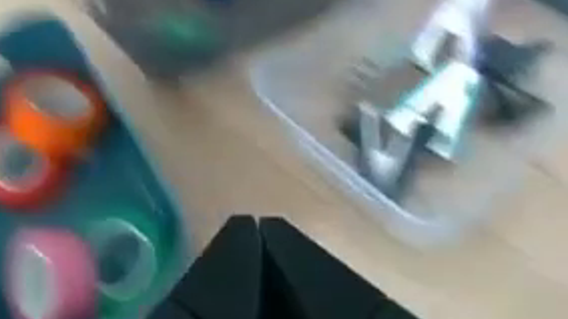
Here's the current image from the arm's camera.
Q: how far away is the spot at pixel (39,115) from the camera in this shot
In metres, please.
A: Depth: 0.394 m.
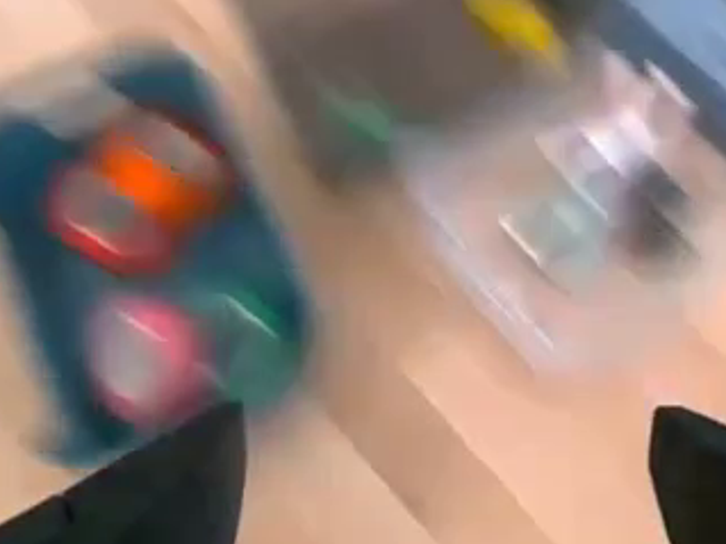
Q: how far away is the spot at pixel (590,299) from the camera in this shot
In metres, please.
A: Depth: 0.424 m.
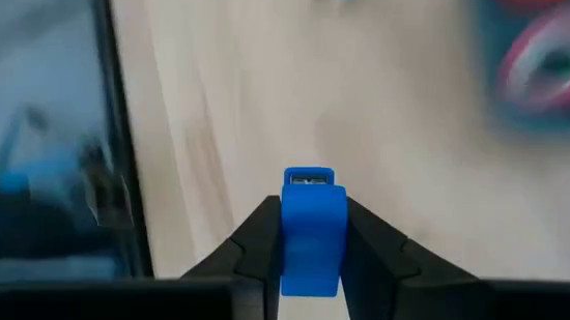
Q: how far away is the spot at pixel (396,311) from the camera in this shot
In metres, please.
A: Depth: 0.062 m.
